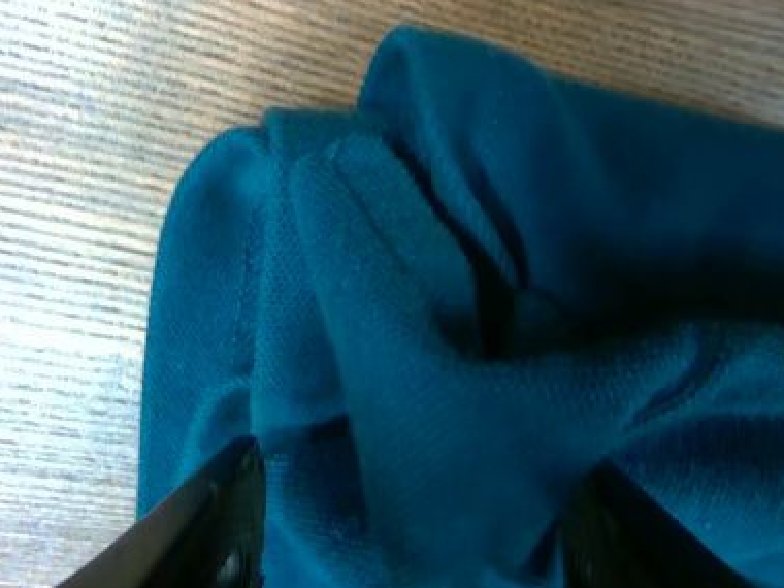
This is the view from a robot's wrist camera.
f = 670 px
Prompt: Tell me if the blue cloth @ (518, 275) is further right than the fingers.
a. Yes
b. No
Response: a

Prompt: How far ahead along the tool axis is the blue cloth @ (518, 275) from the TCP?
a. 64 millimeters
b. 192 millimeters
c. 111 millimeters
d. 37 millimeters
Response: d

